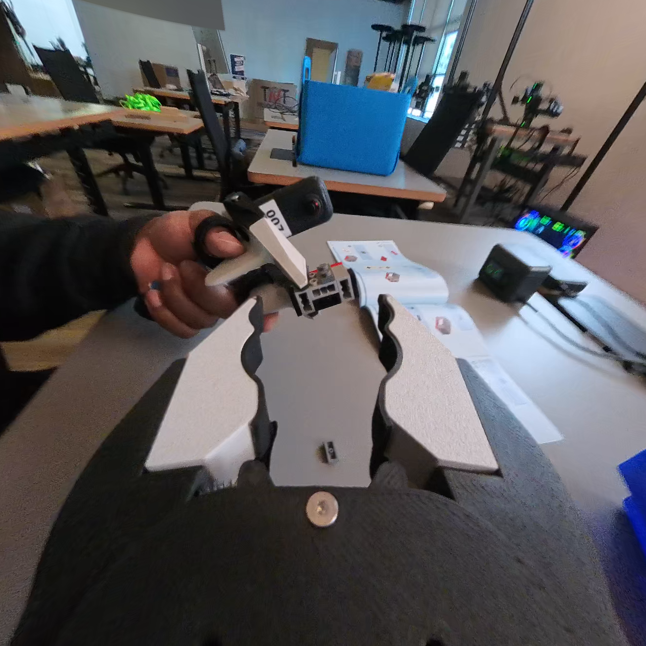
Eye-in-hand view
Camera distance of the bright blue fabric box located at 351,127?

Close to 101.9 cm.

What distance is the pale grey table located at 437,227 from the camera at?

It's about 60.5 cm away.

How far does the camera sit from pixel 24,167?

It's about 157.8 cm away.

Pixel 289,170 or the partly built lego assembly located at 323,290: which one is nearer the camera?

Closer: the partly built lego assembly located at 323,290

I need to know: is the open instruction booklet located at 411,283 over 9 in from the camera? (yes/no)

yes

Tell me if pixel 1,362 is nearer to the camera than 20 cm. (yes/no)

no

